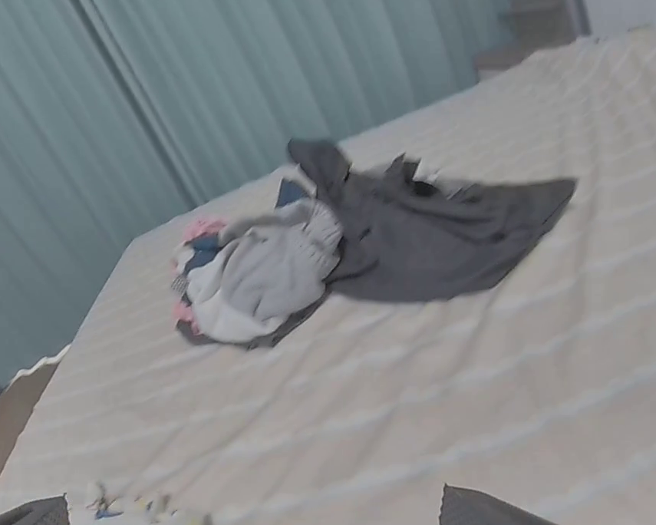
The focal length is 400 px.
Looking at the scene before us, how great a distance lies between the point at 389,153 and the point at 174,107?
91.5 centimetres

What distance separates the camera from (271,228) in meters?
0.635

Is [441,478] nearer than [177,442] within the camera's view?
Yes

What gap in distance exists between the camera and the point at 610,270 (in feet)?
1.447

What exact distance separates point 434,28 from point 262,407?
66.23 inches

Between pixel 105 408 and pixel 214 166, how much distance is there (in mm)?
1230

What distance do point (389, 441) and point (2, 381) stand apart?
252.0 cm

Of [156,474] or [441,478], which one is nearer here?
[441,478]

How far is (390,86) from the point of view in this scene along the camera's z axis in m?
1.629

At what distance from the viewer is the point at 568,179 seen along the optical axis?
552mm

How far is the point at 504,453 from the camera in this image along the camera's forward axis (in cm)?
31.6

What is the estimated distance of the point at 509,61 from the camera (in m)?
1.499

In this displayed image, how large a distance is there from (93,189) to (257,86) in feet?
2.719

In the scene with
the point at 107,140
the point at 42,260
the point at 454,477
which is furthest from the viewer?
the point at 42,260

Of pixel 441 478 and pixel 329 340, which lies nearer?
pixel 441 478

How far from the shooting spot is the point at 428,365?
1.416ft

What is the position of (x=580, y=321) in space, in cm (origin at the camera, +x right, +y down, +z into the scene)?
(27.3, 5.7, 40.1)

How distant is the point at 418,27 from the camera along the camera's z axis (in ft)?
5.071

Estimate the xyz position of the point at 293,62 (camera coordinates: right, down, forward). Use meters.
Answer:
(-0.112, -0.788, 1.499)

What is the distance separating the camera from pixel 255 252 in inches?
24.35

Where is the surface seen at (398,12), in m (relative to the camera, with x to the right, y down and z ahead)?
(0.315, -1.001, 1.502)

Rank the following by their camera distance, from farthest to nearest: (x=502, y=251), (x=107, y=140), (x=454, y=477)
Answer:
(x=107, y=140), (x=502, y=251), (x=454, y=477)

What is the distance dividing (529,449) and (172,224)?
1321mm
